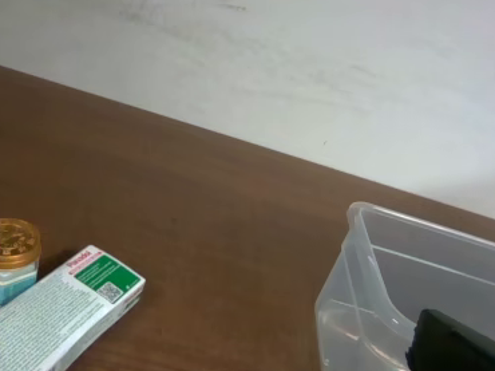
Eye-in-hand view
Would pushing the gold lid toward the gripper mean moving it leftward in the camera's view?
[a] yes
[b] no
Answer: b
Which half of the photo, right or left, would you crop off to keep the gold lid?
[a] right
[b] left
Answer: a
